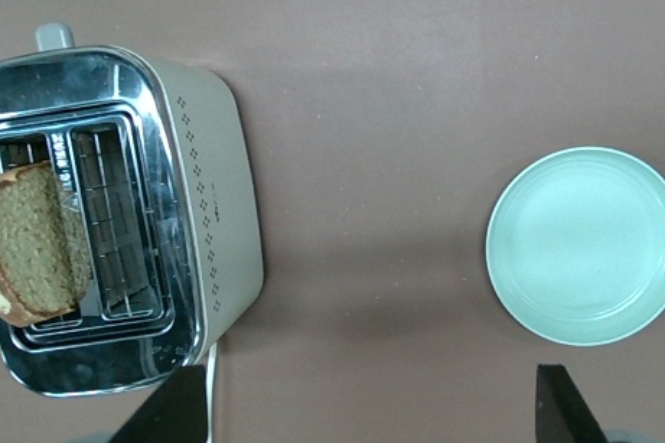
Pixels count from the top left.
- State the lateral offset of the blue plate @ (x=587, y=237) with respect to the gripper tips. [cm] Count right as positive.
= 19.1
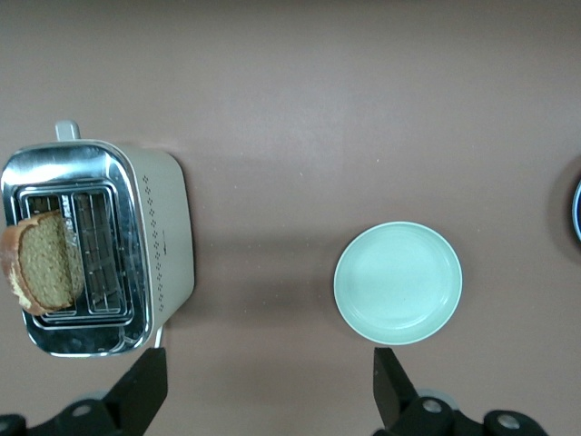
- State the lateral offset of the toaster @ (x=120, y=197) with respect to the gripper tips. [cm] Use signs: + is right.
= -17.7
